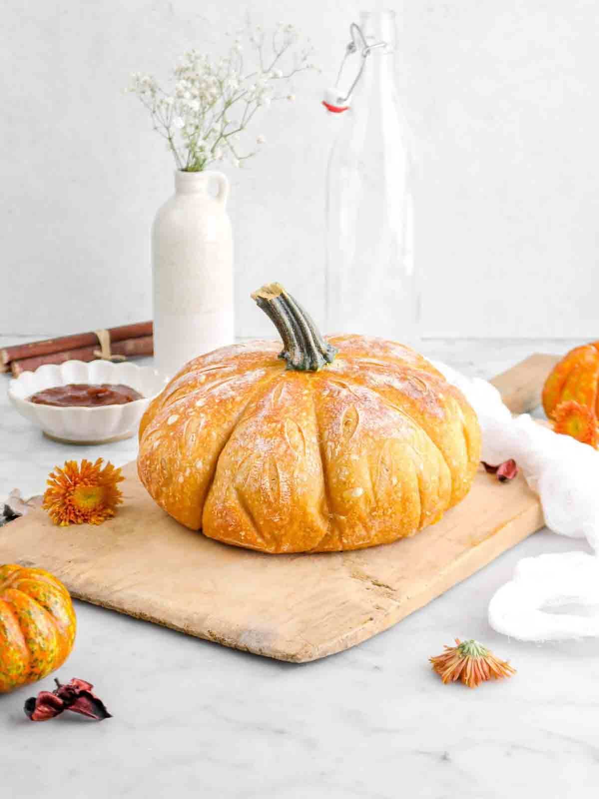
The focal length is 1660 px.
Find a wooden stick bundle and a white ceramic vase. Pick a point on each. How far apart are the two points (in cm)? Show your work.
Wooden stick bundle: at (85, 355), depth ≈ 152.4 cm
White ceramic vase: at (191, 271), depth ≈ 143.3 cm
Difference in the image plane ≈ 12.5 cm
Depth difference = 152.4 - 143.3 = 9.1 cm
Distance = √(difference in the image plane² + depth difference²) = √(12.5² + 9.1²) = 15.5 cm
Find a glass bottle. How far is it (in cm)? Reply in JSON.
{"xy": [371, 200], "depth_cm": 144.1}
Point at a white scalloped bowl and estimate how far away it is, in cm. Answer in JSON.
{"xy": [86, 416], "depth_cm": 131.0}
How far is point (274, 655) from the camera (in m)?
1.013
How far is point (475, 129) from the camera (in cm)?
163.9
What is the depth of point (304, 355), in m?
1.155
